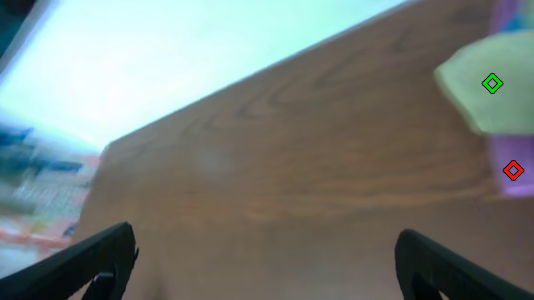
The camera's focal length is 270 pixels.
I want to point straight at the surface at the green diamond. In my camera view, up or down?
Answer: up
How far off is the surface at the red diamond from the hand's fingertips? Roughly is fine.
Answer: 30 cm
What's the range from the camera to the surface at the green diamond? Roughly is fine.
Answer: 31 cm
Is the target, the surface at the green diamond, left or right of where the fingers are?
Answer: right
